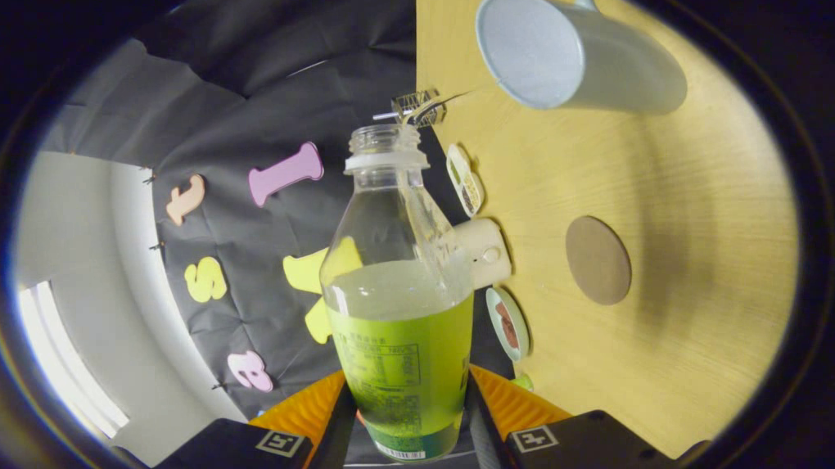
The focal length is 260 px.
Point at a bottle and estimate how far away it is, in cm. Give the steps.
Pixel: (394, 272)
Opposite edges: (328, 309), (469, 277)
Apparent size = √((469 - 328)² + (309 - 277)²) = 145 px
True size ≈ 5.3 cm
Distance from the camera = focal length · true size / apparent size = 260 · 5.3 / 145 = 9.5 cm
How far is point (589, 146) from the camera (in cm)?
17.8
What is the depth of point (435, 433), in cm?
10.6
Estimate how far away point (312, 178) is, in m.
0.73
